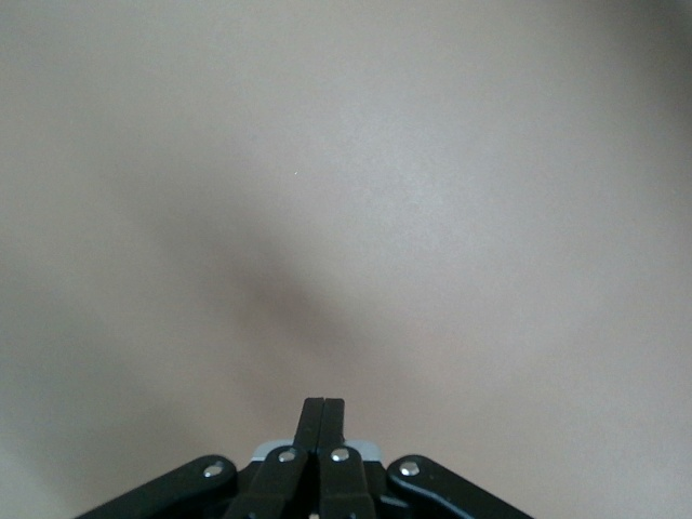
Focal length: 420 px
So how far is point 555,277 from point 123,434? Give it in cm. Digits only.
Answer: 40.5
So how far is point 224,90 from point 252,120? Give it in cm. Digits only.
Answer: 3.2
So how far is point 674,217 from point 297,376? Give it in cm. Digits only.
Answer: 35.3
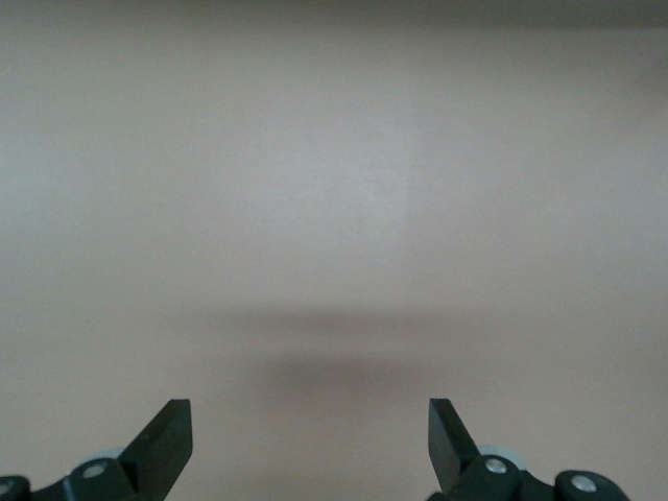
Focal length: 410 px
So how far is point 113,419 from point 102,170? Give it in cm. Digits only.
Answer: 32.8
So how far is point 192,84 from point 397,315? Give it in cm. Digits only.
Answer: 38.7
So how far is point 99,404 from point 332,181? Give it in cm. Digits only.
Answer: 42.9
